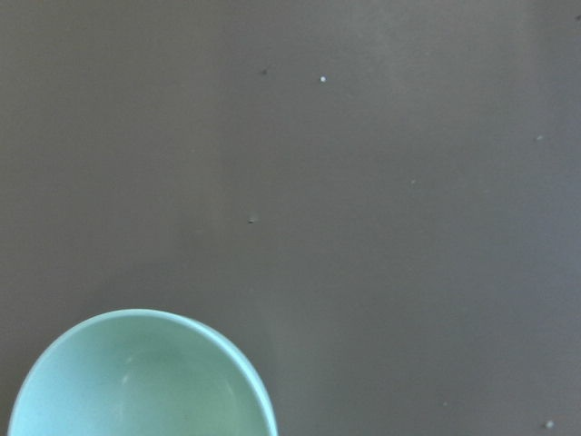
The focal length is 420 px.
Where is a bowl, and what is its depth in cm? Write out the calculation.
Pixel: (132, 371)
Endpoints: (29, 372), (256, 372)
Span in pixels = 256 - 29 = 227 px
Actual span ≈ 11.8 cm
Distance from the camera = focal length · actual span / span in pixels = 420 · 11.8 / 227 = 21.8 cm
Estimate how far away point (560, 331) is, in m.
0.21
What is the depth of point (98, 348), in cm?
22.6
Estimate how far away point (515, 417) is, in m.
0.21
